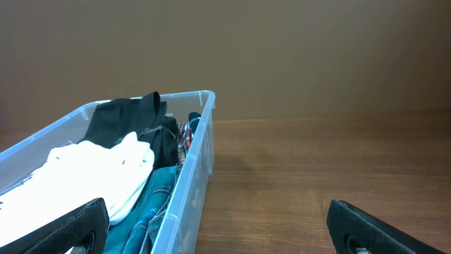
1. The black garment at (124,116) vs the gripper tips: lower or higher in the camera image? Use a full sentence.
In the camera image, the black garment at (124,116) appears higher than the gripper tips.
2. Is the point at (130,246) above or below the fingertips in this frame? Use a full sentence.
In the frame, the point at (130,246) is below the fingertips.
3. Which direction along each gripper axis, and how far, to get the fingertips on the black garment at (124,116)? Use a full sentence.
The gripper should go 7.2 inches left, 3.4 inches down and 12.4 inches forward.
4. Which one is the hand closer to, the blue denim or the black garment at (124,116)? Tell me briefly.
closer: the blue denim
